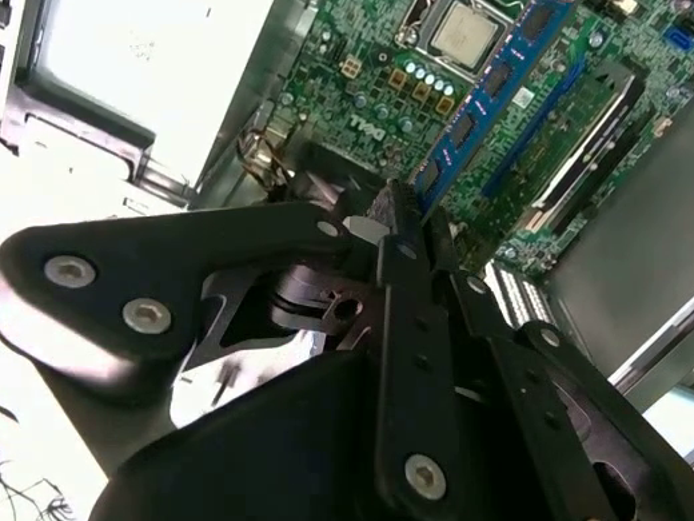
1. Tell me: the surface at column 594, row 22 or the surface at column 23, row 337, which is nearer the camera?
surface at column 23, row 337
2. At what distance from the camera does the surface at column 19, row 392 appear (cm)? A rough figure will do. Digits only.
8
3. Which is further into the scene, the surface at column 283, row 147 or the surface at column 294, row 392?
surface at column 283, row 147
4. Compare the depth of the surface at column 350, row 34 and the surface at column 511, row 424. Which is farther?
surface at column 350, row 34
